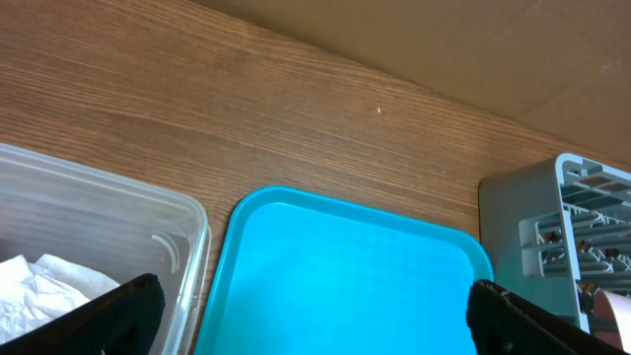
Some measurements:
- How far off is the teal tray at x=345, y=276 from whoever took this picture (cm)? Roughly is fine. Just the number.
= 33
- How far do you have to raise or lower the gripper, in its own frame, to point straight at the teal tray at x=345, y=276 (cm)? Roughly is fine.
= 16 down
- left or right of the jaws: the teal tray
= right
